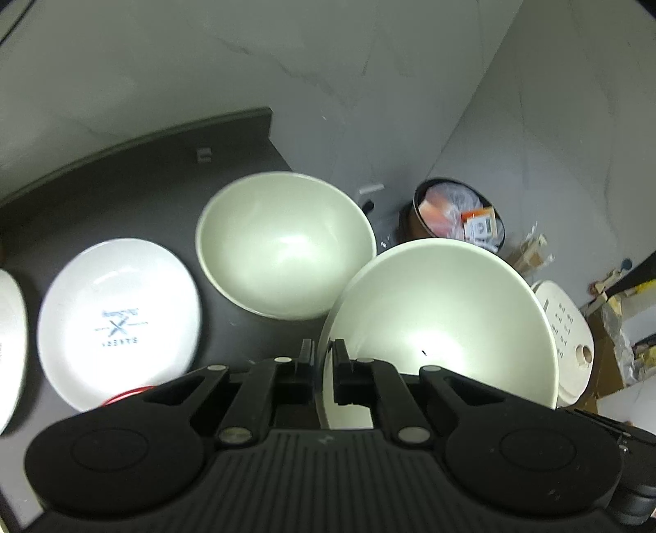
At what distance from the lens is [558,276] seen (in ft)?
1.957

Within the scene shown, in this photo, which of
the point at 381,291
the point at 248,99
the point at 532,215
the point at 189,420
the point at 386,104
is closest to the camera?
the point at 189,420

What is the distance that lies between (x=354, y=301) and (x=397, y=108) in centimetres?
51.7

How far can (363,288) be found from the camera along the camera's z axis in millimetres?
163

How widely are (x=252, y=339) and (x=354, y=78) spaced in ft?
1.358

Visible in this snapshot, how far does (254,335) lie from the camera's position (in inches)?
10.81

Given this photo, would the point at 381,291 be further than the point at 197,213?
No

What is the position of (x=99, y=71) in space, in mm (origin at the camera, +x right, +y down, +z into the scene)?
(-239, -218, 205)

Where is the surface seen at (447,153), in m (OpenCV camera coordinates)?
(0.341, -0.335, 0.752)

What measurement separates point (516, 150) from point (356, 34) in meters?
0.477

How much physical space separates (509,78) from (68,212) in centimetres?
86.6

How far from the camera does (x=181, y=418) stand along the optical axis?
6.2 cm

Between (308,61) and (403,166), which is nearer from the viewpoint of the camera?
(308,61)

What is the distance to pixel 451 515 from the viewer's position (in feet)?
0.117

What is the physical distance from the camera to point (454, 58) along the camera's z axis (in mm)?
460

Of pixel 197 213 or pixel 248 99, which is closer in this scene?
pixel 197 213

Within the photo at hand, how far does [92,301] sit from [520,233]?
33.31 inches

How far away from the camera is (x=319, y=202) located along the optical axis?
0.952 feet

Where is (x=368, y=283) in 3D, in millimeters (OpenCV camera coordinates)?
(24, 5, 163)

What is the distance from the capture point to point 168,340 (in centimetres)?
24.1

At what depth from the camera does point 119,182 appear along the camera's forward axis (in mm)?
324

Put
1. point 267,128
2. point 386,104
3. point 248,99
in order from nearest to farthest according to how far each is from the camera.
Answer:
point 248,99, point 267,128, point 386,104

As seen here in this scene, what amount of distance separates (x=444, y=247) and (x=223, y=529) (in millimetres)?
162
